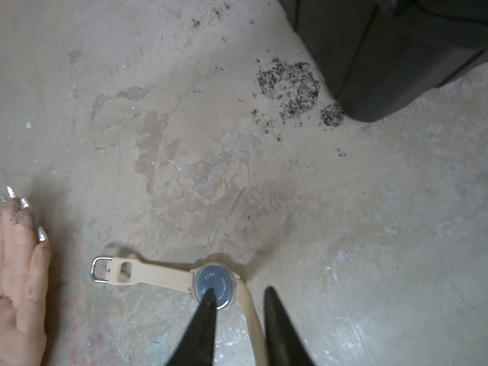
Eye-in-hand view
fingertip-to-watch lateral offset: 0.019 m to the left
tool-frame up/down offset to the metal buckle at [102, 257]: 0.037 m down
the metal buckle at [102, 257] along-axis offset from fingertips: 0.060 m
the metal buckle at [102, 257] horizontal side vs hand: left
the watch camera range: 0.156 m
